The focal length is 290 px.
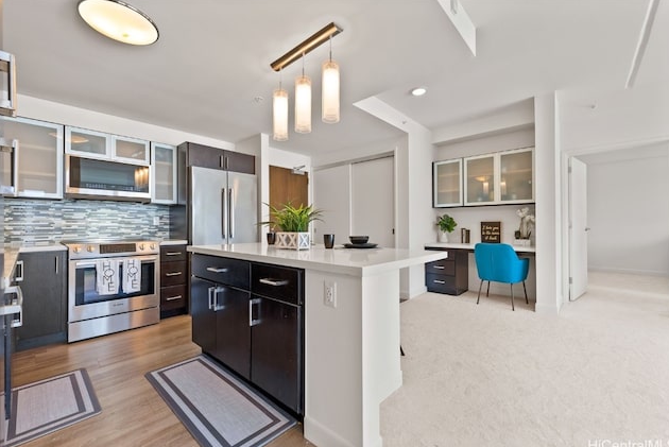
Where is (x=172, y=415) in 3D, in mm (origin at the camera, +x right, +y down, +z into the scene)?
(-897, 1065, 1586)

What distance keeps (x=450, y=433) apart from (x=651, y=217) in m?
6.78

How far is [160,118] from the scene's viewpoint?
343 cm

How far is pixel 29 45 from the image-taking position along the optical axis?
204 centimetres

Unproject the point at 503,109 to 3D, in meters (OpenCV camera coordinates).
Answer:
(2.14, -1.43, 3.61)

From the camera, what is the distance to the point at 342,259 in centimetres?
143

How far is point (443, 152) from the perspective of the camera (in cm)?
464

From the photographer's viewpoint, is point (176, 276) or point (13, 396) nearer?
point (13, 396)

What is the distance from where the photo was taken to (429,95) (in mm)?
3144

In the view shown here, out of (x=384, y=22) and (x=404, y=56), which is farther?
(x=404, y=56)

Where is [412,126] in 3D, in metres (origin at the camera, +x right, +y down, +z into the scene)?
(1.10, -1.36, 4.03)

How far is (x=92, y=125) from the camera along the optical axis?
321cm

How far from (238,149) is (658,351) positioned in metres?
5.11

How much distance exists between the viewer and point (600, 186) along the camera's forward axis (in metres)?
5.86

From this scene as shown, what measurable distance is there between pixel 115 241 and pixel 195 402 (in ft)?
7.86

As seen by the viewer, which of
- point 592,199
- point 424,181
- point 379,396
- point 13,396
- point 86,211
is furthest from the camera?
point 592,199

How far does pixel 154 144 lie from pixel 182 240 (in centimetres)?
120

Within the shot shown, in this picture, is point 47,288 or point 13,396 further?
point 47,288

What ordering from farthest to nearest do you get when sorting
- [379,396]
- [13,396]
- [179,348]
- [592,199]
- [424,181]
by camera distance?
1. [592,199]
2. [424,181]
3. [179,348]
4. [13,396]
5. [379,396]

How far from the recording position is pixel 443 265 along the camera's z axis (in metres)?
4.16

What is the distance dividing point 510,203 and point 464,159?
0.90 metres

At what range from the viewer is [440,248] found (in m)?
4.12

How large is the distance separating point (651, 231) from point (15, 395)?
882 cm
